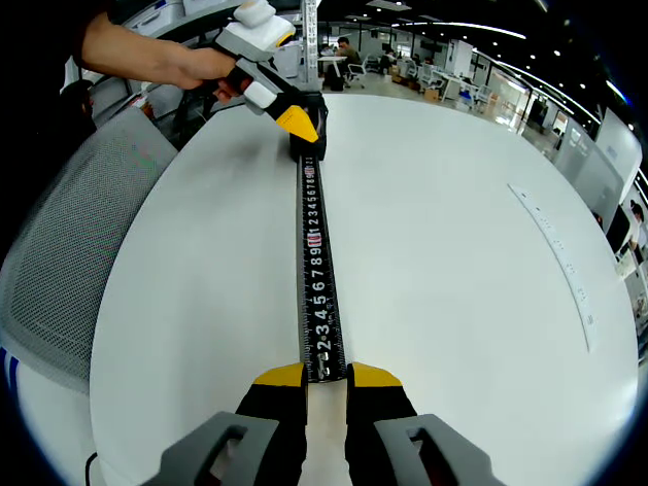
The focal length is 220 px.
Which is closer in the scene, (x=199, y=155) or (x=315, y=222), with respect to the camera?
(x=315, y=222)

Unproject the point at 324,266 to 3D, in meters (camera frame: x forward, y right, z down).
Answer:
(0.150, 0.000, 0.016)

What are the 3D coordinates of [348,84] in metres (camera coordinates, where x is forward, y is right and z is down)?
(3.326, 0.447, -3.011)

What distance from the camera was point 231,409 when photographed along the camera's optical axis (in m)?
0.100

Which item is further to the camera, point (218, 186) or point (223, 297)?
point (218, 186)

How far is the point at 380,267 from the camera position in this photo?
165mm

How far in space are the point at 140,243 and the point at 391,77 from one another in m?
5.446

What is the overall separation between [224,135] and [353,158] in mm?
265

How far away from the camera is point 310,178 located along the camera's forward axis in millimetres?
216

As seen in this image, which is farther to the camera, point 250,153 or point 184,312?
point 250,153

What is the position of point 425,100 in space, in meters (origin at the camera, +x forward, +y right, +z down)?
(2.977, 1.787, -2.589)

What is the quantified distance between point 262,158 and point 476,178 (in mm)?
306

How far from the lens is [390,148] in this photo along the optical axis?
0.285m

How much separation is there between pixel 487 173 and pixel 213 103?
49.00 inches

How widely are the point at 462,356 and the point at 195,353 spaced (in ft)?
0.629

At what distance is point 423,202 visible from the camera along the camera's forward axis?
8.37 inches

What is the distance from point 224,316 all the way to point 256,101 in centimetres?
20.9

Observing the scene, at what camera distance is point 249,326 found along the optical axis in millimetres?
136

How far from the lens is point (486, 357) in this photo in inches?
4.46

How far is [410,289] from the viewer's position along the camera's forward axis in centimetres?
15.2

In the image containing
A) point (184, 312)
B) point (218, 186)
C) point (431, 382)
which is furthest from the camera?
point (218, 186)

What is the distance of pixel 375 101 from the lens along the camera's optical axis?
0.473 metres

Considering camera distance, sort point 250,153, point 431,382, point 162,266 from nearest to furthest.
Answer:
1. point 431,382
2. point 162,266
3. point 250,153
